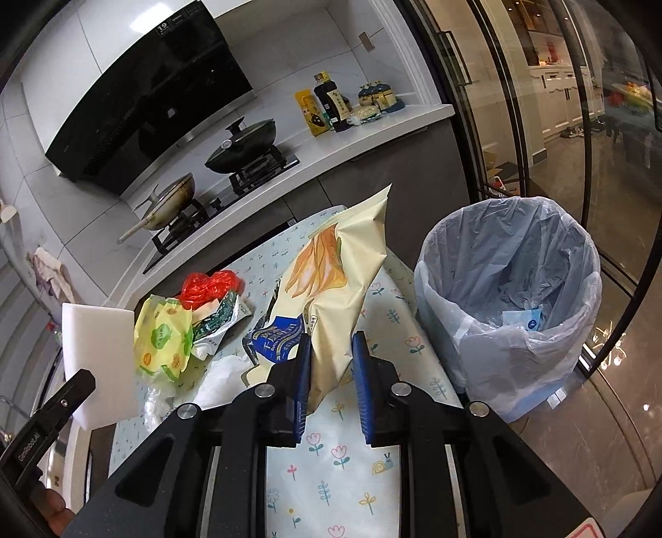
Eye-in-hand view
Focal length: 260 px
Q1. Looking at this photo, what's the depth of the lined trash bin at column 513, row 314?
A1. 415 mm

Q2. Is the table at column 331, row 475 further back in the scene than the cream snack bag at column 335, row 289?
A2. Yes

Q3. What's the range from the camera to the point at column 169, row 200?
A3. 810 mm

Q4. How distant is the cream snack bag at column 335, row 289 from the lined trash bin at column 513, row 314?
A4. 460 mm

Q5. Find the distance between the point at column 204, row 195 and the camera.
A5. 1161 mm

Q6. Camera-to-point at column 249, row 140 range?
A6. 768 mm

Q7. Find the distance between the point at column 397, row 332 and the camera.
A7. 258 mm

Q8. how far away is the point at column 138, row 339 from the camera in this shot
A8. 310 mm

